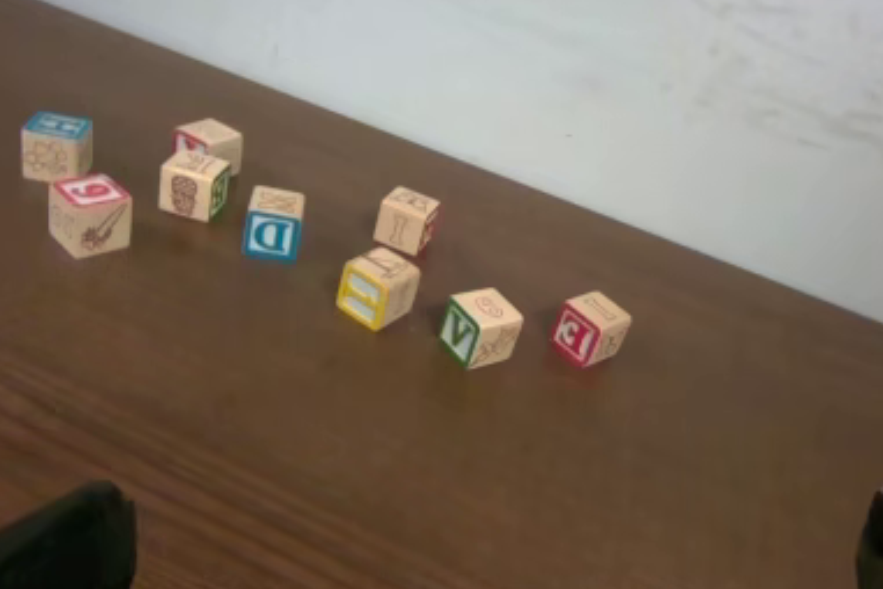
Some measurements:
Along the image's horizontal axis, which side of the jaws does the light-wood block near column 589, row 330 fall on?
right
For the cube near column 483, row 318 to reach the location of the light-wood block near column 589, row 330, what distances along the camera's left/right, up/down and forward/back are needed? Answer in inches.
2.3 right, 0.4 down, 1.2 forward
